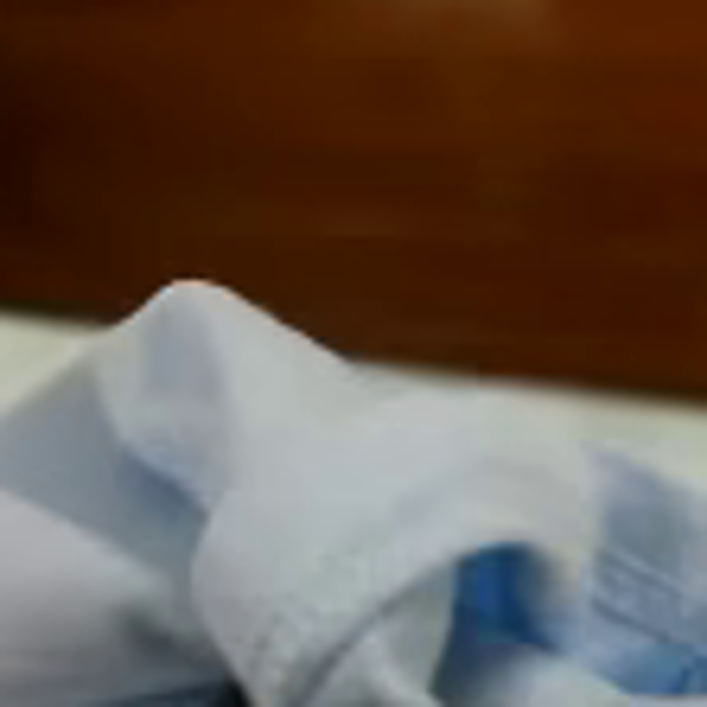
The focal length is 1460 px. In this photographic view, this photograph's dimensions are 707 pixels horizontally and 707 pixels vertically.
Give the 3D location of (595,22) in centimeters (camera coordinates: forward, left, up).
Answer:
(76.2, -12.3, 16.9)

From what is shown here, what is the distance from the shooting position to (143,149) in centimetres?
79.8

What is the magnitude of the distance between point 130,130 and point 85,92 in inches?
1.78

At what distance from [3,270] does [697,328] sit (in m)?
0.36

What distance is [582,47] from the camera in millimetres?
755

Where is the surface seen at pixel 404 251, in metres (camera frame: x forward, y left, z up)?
(0.720, -0.025, 0.050)

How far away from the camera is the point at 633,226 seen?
2.283ft

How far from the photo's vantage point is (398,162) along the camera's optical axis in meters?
0.75

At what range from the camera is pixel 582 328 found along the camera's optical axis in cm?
67.6

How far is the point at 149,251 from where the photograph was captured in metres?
0.76

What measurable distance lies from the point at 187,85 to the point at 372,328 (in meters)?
0.20

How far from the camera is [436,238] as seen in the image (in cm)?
71.8

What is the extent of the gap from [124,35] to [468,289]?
0.923 feet

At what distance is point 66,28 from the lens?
2.818ft

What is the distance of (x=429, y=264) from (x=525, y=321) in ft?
0.19

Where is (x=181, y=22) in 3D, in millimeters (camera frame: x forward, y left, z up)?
(839, 98, 189)

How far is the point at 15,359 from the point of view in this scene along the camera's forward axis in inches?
29.47

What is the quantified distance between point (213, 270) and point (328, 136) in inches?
3.73
